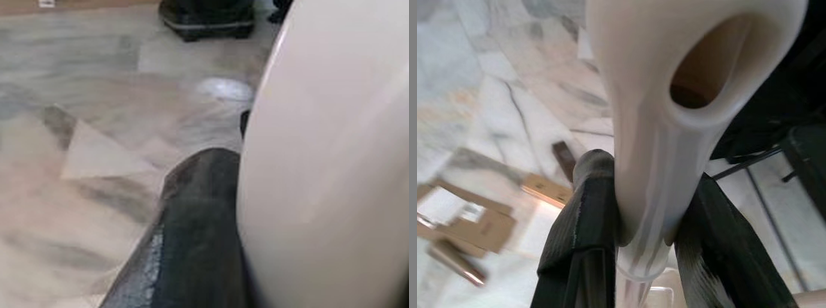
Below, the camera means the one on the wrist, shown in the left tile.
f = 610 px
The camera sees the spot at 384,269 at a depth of 6.4 centimetres.
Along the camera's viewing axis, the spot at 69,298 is 95.2 centimetres out.
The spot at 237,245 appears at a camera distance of 6.4 centimetres.
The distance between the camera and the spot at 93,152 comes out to 128.0 centimetres.
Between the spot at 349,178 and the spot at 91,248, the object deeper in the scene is the spot at 91,248.
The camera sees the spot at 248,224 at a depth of 6.4 centimetres.
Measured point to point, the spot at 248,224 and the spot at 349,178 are 1.2 centimetres apart.
